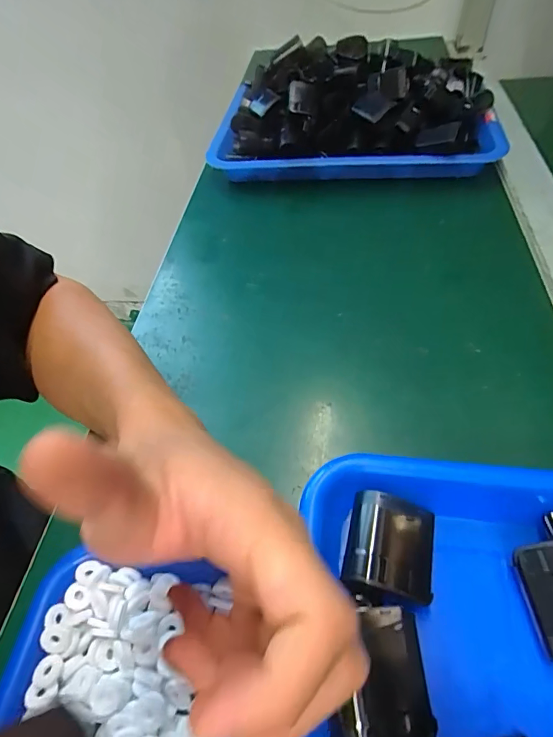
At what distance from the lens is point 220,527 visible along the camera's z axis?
125 mm

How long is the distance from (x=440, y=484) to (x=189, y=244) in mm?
336

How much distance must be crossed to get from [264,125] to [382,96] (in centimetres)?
13.4

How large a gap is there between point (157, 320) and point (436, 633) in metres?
0.300

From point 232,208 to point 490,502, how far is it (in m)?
0.395

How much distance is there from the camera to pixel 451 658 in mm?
191

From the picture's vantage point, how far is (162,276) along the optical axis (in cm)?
40.5

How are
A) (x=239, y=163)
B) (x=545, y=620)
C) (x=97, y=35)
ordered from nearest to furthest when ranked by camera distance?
(x=545, y=620) → (x=239, y=163) → (x=97, y=35)

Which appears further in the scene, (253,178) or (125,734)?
(253,178)

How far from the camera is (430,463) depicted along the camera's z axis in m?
0.208

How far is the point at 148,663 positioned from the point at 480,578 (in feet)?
0.534

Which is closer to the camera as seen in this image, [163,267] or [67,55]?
[163,267]

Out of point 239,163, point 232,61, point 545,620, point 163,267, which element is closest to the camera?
point 545,620

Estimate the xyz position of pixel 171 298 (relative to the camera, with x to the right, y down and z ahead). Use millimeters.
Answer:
(-97, -64, 390)

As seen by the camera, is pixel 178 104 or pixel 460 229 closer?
pixel 460 229

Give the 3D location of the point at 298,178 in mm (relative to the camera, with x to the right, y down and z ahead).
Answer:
(25, -219, 488)

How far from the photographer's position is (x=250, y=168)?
0.480 m

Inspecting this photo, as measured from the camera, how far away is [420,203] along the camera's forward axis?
44.2cm

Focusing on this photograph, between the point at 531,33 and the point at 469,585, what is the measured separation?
2.735 ft

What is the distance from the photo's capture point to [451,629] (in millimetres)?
197

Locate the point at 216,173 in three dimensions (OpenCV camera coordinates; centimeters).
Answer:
(-7.2, -23.1, 49.8)

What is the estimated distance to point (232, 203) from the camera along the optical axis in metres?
0.484

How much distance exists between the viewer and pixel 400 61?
1.572 feet
